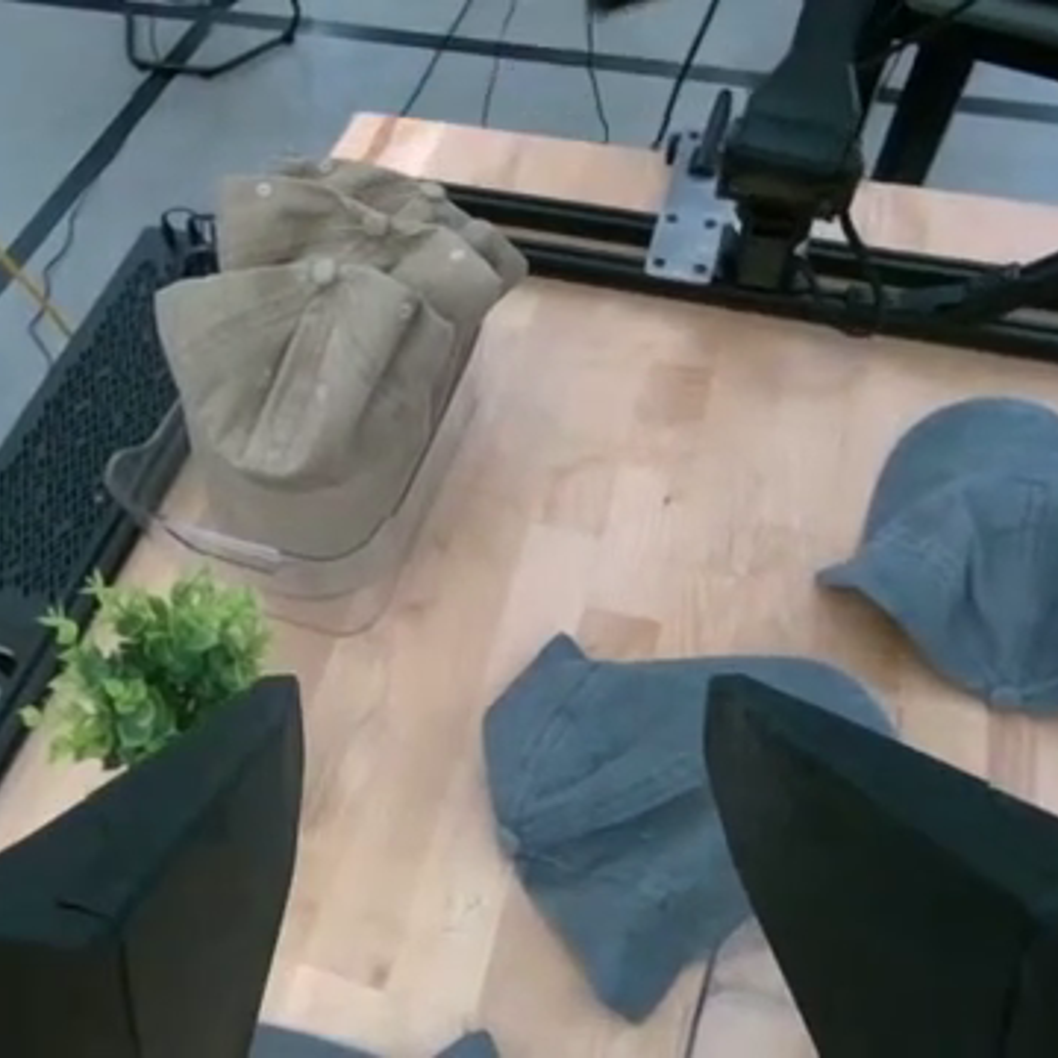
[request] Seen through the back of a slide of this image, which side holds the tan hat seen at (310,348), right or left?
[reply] Right
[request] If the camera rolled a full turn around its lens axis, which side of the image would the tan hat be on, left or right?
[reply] Left
